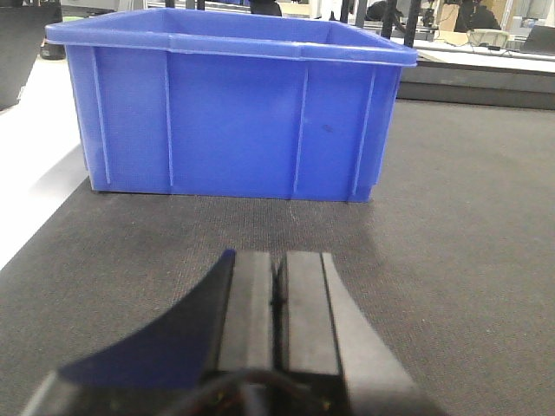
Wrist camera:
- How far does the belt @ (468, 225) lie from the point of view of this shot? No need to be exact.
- 18 inches.
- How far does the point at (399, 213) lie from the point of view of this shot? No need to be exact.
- 19 inches.
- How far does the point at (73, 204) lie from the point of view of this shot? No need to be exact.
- 17 inches.
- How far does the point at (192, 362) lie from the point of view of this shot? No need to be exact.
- 3 inches.
